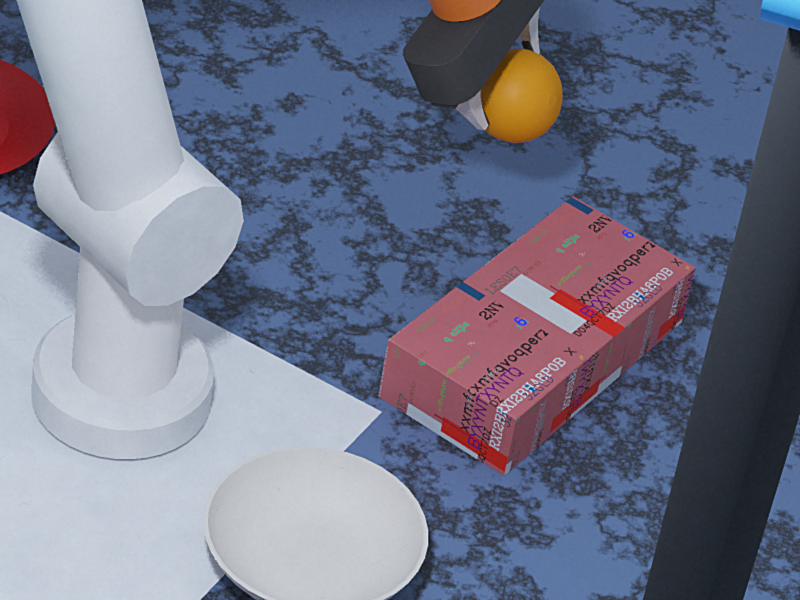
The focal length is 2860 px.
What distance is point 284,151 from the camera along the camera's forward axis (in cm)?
217.5

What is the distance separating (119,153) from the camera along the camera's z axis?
174.2 centimetres

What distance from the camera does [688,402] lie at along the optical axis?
2023 millimetres

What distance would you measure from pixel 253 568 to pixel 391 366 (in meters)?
0.194

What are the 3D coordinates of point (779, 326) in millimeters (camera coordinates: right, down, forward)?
(167, 12, 1257)

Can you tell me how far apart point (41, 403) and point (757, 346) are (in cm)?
75.4

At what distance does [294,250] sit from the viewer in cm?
209.0

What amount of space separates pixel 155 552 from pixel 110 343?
0.140 meters

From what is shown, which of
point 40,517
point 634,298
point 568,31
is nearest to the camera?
point 40,517

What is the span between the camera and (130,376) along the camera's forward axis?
6.197ft

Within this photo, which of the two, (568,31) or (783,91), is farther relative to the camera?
(568,31)

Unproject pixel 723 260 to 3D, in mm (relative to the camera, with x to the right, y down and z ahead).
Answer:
(243, -30, 2145)

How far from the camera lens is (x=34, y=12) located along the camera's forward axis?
1.647 metres

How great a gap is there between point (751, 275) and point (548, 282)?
775 mm

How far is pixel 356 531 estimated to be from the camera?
1.881 metres

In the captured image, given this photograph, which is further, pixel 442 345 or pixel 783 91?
pixel 442 345

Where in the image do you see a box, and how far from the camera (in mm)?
(535, 334), 1972 mm

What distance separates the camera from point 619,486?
76.80 inches
